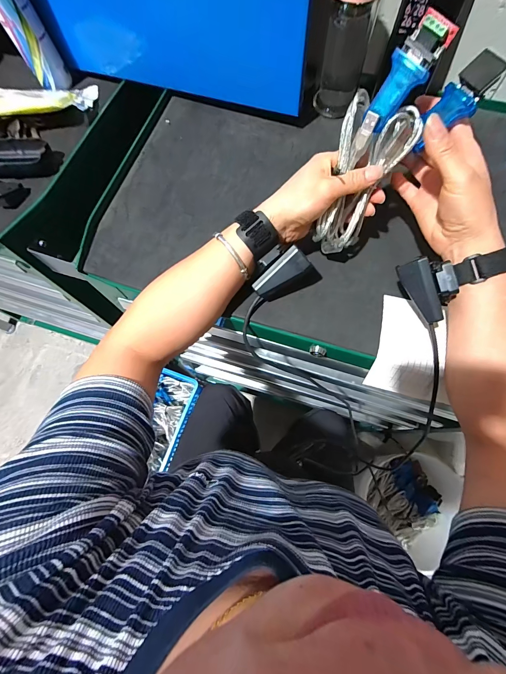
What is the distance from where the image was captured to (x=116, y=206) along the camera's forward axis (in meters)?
0.423

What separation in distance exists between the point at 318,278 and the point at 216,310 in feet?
0.466

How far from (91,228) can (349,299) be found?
0.360 meters

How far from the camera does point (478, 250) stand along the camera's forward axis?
0.278 m

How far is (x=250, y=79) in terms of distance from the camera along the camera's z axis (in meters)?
0.595

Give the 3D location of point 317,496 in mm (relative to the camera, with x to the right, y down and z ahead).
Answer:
(72, 178, 311)

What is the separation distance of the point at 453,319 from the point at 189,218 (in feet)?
1.159

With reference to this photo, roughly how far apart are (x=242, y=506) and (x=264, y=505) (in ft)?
0.070

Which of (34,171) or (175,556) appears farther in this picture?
(34,171)

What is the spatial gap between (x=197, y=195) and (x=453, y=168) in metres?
0.310

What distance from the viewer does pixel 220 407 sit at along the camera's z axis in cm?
68.5

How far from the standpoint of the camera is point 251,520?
24.5 centimetres

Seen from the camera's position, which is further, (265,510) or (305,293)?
(305,293)

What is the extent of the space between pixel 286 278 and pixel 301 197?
83 millimetres

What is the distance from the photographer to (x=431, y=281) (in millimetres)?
289

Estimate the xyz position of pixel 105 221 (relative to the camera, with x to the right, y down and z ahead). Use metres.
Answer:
(-0.203, -0.159, 0.415)

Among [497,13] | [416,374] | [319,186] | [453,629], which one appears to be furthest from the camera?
[497,13]

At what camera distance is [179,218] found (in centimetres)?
40.8

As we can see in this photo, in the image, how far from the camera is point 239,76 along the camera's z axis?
592mm

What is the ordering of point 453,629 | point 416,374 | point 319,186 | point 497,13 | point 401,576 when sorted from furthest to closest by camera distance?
point 497,13 > point 416,374 > point 319,186 > point 401,576 > point 453,629

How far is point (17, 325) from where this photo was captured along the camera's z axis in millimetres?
1343

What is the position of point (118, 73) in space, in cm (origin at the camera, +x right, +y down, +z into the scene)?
(-22.9, -44.9, 52.1)

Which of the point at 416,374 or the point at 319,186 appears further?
the point at 416,374
